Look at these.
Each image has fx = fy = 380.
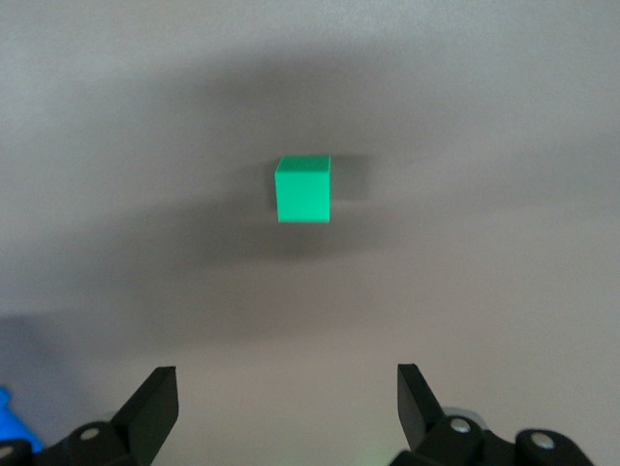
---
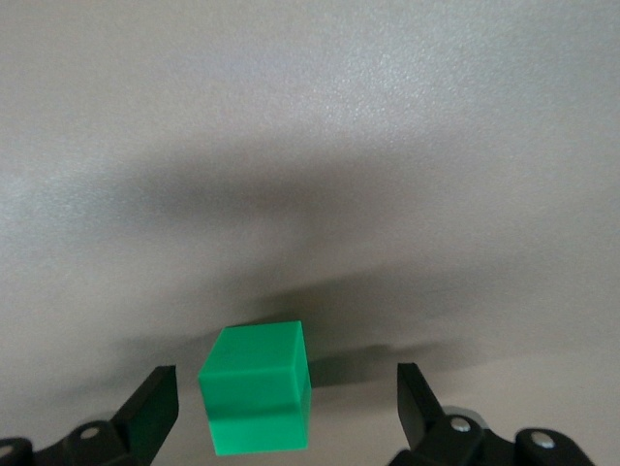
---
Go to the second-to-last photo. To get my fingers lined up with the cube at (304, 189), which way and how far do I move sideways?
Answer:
Probably 7 mm to the right.
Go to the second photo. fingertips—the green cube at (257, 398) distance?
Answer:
Close to 30 mm.
